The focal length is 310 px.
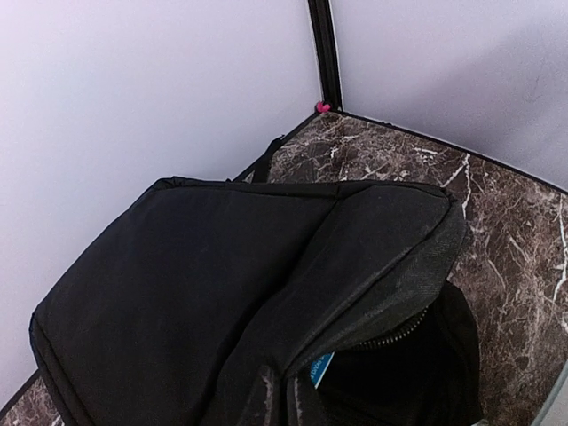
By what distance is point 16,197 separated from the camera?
262mm

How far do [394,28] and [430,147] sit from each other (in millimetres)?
223

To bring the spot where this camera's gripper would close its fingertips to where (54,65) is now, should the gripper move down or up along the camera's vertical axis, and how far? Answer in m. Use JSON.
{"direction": "up", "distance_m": 0.217}

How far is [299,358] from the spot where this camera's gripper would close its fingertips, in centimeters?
1.7

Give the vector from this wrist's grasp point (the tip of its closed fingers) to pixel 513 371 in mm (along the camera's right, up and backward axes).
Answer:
(236, -104, -120)

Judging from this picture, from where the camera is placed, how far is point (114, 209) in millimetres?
373

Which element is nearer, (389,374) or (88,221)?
(389,374)

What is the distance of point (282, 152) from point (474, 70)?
1.201 feet

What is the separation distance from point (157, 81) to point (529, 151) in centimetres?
60.2

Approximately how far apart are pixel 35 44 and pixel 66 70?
0.165ft

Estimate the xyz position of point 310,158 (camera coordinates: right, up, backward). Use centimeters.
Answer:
(5.6, 9.2, -49.6)

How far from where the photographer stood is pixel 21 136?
0.25 metres

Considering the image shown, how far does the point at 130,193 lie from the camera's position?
386 millimetres

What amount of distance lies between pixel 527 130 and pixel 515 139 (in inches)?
1.24

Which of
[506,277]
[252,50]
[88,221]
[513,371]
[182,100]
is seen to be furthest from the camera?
[252,50]

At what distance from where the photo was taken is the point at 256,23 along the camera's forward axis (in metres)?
0.43

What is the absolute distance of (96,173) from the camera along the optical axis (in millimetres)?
337

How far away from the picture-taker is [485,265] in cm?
29.9

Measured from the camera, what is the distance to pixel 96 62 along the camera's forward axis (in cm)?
28.0

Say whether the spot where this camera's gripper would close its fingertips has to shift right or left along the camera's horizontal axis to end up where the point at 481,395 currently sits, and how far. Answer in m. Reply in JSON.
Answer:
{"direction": "right", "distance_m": 0.194}

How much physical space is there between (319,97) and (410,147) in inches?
9.83

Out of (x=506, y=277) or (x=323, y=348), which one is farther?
(x=506, y=277)

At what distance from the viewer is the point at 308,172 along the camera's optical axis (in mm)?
474

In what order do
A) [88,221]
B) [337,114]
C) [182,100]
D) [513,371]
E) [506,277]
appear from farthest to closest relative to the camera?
[337,114] > [182,100] > [88,221] > [506,277] > [513,371]

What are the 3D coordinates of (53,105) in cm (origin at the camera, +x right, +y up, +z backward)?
(-24.9, 12.2, -26.3)

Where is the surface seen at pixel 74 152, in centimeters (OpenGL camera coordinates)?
(-24.2, 7.4, -30.4)

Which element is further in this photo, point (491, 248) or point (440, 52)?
point (440, 52)
